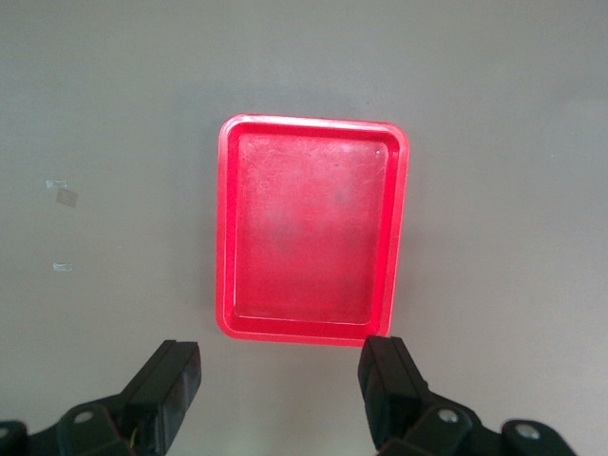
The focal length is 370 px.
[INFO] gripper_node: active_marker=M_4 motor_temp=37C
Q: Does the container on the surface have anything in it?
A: No, the container is empty.
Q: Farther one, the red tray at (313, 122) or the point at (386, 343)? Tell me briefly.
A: Probably the red tray at (313, 122).
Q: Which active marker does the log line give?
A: The log line gives the active marker as M_4.
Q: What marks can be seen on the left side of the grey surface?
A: There are a few small patches that look like bits of tape or stickers on the left side of the surface.
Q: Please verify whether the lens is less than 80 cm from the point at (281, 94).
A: yes
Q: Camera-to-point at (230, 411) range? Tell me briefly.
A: The depth is 61.3 cm.
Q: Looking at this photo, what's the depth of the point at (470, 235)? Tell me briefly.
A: 55.1 cm, roughly.
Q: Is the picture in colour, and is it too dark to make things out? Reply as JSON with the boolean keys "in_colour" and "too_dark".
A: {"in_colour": true, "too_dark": false}
